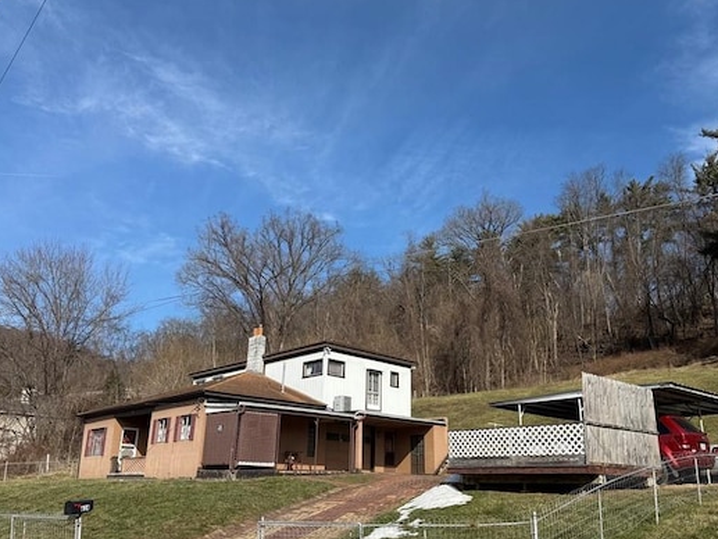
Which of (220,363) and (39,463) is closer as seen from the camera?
(39,463)

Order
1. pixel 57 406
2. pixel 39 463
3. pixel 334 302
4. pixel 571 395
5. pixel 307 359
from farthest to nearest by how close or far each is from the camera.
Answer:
pixel 334 302 > pixel 57 406 > pixel 39 463 > pixel 307 359 > pixel 571 395

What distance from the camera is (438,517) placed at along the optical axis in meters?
14.6

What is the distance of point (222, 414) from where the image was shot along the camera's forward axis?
82.2 feet

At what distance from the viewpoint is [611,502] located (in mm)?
13067

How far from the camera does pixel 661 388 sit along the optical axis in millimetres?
16762

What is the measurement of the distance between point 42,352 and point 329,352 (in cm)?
3043

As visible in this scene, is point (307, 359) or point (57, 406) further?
point (57, 406)

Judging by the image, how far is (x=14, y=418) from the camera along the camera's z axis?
51.3 metres

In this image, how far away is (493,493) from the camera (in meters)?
16.5

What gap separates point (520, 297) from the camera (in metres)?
53.5

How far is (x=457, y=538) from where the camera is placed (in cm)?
1244

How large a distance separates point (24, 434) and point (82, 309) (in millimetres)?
10305

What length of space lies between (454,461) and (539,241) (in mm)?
41836

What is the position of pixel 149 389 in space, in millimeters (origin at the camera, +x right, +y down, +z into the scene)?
(-16947, 9735, 52521)

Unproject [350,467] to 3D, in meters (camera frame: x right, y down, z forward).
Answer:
(-0.36, 8.63, 28.06)

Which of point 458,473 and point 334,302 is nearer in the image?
point 458,473

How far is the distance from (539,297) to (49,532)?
146 feet

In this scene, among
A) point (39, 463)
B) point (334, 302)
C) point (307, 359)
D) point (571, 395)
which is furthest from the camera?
point (334, 302)

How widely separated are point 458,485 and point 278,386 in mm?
15150

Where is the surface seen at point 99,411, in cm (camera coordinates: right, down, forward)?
(-1332, 732, 3335)

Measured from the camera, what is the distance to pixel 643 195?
178 ft

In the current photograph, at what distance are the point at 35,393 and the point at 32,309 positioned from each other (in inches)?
262
